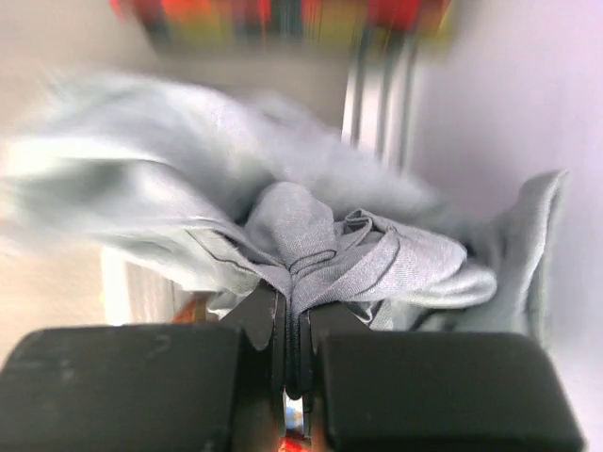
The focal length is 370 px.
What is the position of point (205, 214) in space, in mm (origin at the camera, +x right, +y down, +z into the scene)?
(-39, -5, 148)

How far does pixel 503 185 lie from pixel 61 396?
30.6cm

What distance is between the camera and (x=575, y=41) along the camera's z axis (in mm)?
228

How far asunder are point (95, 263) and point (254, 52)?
25.0 centimetres

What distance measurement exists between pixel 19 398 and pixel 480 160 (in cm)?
32.9

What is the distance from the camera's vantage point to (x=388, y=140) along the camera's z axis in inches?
15.07

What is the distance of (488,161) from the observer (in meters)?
0.29

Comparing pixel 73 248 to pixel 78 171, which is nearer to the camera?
pixel 78 171

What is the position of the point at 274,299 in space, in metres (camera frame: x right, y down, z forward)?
(-0.008, 0.020, 0.100)

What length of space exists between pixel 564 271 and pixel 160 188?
0.788 ft

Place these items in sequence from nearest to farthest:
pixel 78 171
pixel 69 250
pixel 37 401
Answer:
pixel 37 401, pixel 78 171, pixel 69 250

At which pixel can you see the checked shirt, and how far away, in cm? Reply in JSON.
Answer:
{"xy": [283, 14], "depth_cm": 29.8}

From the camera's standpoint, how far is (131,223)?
163mm

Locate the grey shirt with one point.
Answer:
[311,234]

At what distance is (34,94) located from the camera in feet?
1.04

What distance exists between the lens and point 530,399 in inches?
1.21

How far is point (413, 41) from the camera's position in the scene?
0.35 m

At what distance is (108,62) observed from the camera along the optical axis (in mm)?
324

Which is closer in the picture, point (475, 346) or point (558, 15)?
point (475, 346)
